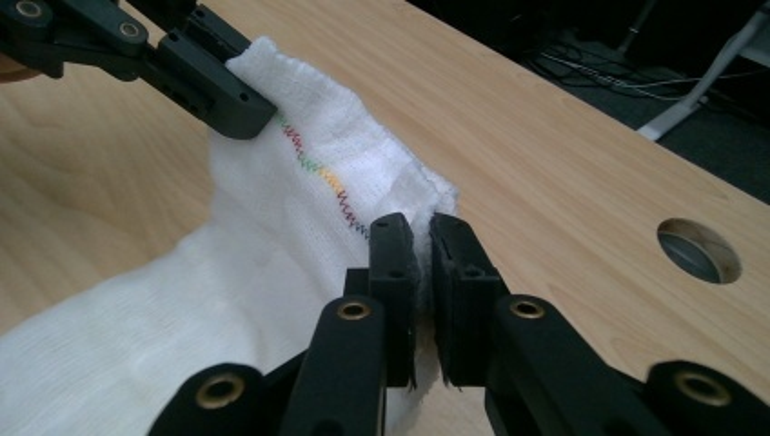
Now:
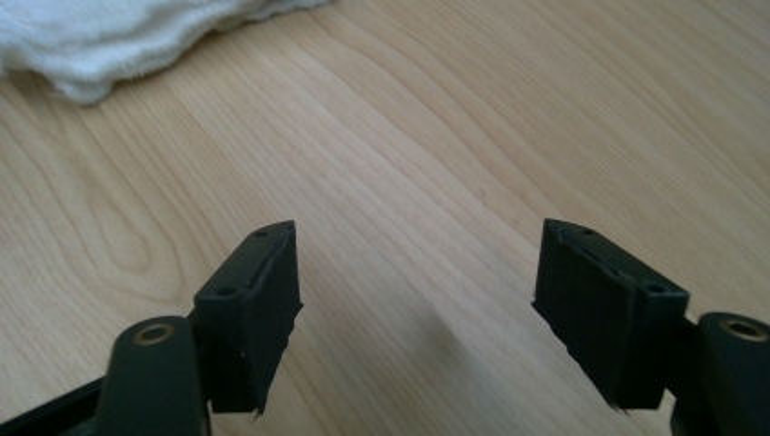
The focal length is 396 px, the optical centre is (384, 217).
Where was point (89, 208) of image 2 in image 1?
out of view
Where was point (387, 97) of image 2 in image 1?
out of view
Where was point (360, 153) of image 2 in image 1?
out of view
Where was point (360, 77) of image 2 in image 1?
out of view
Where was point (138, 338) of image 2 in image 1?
on the gripper
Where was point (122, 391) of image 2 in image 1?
on the gripper
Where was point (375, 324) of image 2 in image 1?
out of view
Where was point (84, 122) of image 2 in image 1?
out of view
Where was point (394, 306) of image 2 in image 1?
out of view
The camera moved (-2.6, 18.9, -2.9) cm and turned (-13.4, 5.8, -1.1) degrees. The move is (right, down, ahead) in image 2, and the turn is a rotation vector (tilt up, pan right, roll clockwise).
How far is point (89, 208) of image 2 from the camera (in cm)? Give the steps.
Same point in image 1: out of view, so can't triangulate
Depth by eye ≈ 12.1 cm
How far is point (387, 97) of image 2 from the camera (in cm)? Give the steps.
Same point in image 1: out of view, so can't triangulate
Depth by eye ≈ 16.4 cm
